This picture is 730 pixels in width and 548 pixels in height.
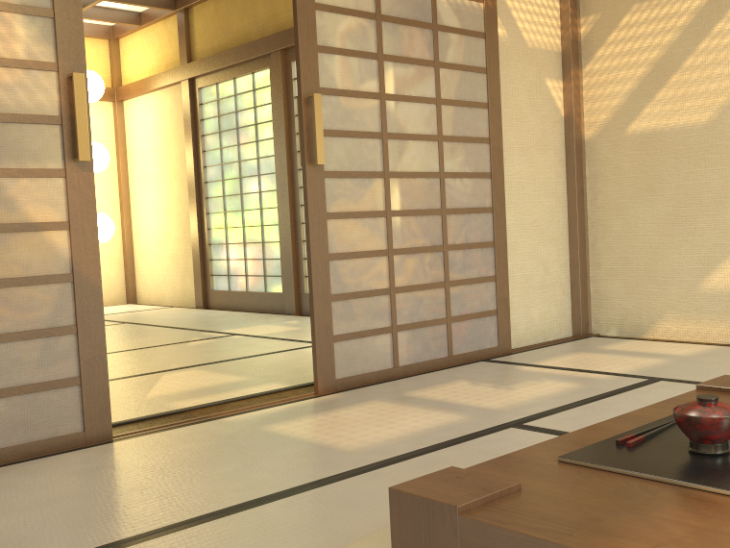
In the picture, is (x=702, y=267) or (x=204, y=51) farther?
(x=204, y=51)

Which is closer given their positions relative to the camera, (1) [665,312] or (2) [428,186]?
(2) [428,186]

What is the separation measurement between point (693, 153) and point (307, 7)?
2.27 metres

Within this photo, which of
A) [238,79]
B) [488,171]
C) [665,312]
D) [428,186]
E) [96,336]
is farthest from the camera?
[238,79]

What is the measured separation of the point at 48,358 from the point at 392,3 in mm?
2224

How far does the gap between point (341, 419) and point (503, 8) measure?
104 inches

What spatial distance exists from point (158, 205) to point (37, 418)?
6296mm

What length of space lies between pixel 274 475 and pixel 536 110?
3.08m

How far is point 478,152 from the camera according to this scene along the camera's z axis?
4389 millimetres

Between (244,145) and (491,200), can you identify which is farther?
(244,145)

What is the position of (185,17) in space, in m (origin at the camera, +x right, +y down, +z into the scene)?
(-1.72, -2.46, 8.25)

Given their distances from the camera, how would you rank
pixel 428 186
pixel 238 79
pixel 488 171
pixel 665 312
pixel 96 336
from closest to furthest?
pixel 96 336 < pixel 428 186 < pixel 488 171 < pixel 665 312 < pixel 238 79

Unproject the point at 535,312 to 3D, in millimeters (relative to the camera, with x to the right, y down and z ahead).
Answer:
(982, 224, 4874)

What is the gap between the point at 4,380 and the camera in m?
2.84

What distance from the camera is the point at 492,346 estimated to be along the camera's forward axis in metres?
4.47

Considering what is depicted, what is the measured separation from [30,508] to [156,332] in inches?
166

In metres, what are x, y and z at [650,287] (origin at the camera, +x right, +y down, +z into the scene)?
(1.63, 0.08, 4.81)

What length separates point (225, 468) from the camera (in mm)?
2599

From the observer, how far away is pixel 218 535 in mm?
2022

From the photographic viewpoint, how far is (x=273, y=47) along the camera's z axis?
717cm

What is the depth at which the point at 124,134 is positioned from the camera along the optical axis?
9.44 meters

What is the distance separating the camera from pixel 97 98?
28.5 ft

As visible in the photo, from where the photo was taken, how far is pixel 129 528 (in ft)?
6.93
